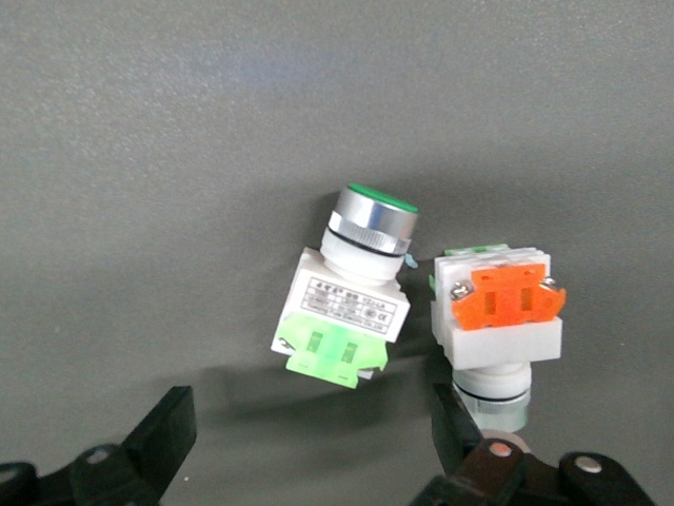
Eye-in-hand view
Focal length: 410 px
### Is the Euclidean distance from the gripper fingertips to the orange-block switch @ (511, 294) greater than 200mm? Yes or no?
No.

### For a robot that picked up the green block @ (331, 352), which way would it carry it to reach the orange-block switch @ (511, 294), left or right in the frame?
Right.

